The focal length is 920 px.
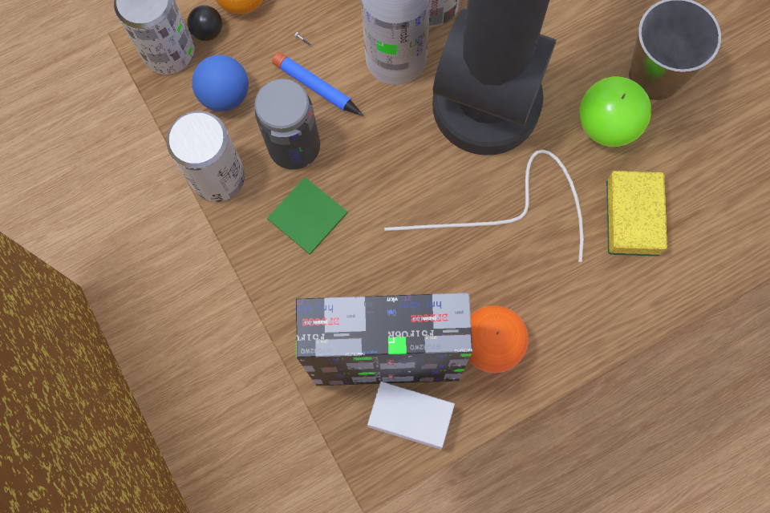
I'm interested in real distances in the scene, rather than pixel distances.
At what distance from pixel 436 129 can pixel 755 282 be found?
0.410m

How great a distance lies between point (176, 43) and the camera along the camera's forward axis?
1083 mm

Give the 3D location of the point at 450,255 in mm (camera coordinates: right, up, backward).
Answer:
(76, 1, -1072)

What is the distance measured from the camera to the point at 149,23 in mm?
1023

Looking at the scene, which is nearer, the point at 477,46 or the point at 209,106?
the point at 477,46

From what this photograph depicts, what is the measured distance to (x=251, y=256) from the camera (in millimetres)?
1076

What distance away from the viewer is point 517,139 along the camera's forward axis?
1.075 m

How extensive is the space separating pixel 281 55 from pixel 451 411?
1.563ft

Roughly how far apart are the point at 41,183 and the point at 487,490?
1102mm

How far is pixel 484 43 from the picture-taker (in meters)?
0.902

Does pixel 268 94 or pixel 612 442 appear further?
pixel 612 442

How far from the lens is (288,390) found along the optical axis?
5.906ft

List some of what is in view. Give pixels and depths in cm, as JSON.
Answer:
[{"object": "cup", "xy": [673, 46], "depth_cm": 111.0}, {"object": "jar", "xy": [287, 123], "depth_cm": 98.3}]

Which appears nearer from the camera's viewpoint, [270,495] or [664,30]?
[664,30]

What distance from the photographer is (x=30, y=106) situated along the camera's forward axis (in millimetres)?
1968

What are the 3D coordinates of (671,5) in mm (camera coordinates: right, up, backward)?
(326, 286, -1046)

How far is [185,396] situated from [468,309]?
108.7 centimetres

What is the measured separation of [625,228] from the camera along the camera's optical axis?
1043 millimetres
